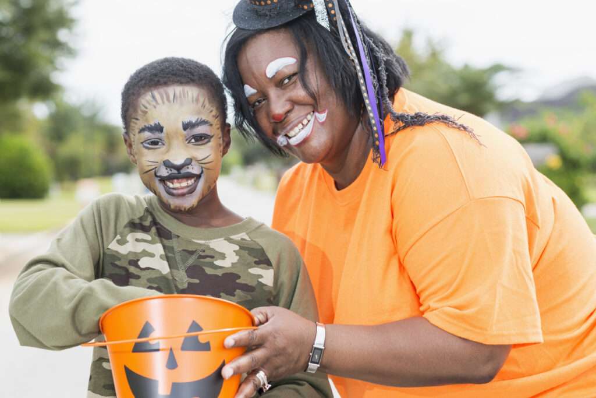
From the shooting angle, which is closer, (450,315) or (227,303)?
(227,303)

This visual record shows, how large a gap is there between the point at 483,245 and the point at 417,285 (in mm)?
323

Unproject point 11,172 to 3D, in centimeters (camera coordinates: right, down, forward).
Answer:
(-1575, -147, 3416)

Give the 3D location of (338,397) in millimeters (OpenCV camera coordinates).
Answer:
(320, 1569, 4906)

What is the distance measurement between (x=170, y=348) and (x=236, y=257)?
2.36ft

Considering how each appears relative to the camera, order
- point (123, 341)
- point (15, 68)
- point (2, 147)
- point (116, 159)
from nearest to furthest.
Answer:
point (123, 341)
point (15, 68)
point (2, 147)
point (116, 159)

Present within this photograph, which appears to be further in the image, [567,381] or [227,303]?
[567,381]

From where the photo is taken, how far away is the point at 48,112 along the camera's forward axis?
56.4 m

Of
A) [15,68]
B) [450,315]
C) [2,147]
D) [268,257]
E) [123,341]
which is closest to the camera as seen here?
[123,341]

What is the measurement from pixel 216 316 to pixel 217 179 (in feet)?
2.87

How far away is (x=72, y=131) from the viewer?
2206 inches

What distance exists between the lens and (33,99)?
597 inches

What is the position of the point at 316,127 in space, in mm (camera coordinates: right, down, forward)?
(77, -291, 2521)

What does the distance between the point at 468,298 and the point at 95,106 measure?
75875 millimetres

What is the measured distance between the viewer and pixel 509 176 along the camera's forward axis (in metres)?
2.14

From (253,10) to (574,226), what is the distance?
1562 mm

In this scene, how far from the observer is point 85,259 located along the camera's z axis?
2188mm

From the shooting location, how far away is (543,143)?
42.2 ft

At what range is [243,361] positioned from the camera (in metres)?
1.82

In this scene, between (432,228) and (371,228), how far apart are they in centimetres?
37

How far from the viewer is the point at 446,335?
2.06m

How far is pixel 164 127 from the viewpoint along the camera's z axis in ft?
7.66

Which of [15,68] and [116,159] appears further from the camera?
[116,159]
